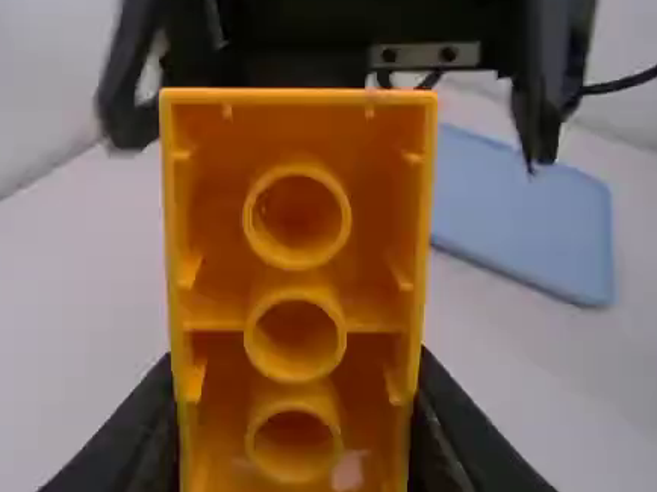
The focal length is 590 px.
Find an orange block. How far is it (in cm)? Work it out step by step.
Pixel: (298, 189)
Edges: (168, 305), (423, 305)
Apparent size = 423 - 168 = 255 px
Real size ≈ 3.1 cm
Distance from the camera = focal length · real size / apparent size = 590 · 3.1 / 255 = 7.2 cm
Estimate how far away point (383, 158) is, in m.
0.068
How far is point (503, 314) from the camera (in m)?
0.538
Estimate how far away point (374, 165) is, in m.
0.069
